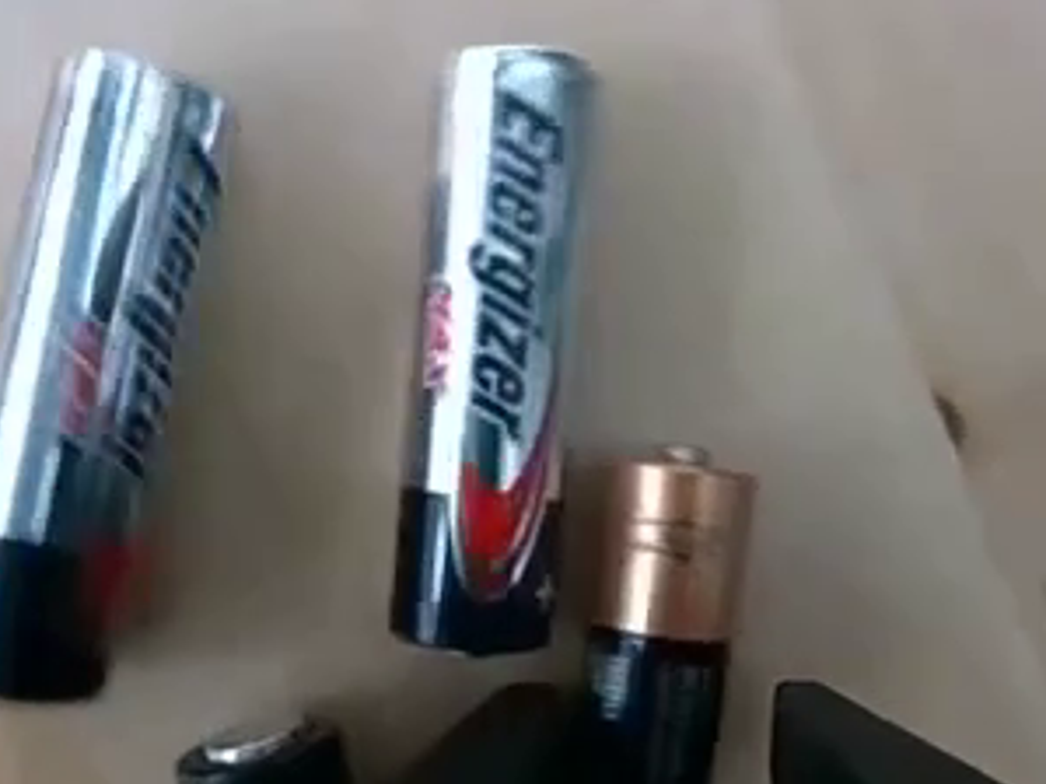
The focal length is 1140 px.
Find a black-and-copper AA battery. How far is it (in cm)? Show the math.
Pixel: (676, 502)
Edge pixels: (582, 716), (713, 735)
Apparent size = √((713 − 582)² + (735 − 716)²) = 132 px
Physical size ≈ 1.1 cm
Depth = focal length × physical size ÷ apparent size = 1140 × 1.1 ÷ 132 = 9.5 cm
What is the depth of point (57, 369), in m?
0.083
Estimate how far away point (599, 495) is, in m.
0.104
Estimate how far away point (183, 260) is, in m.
0.087
